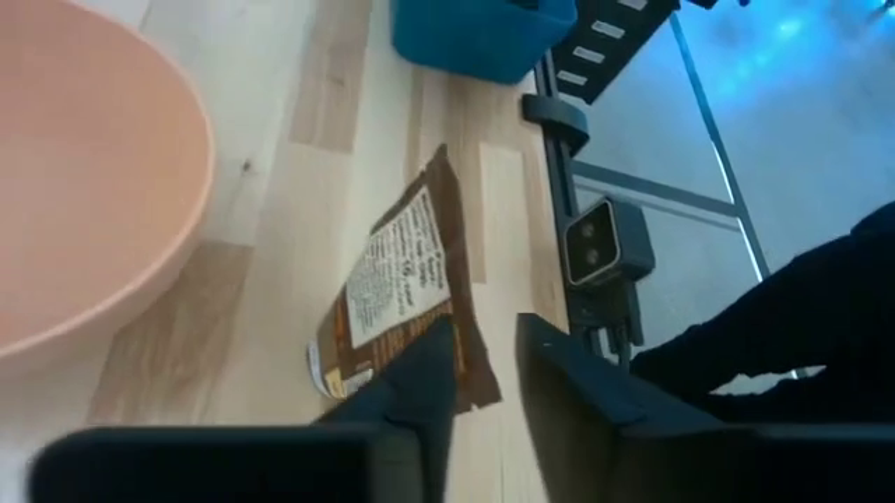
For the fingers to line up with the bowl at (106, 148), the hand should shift 6.6 in left.
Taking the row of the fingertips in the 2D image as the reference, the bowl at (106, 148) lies above it.
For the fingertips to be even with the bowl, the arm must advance 4.4 in.
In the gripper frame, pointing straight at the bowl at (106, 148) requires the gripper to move up.
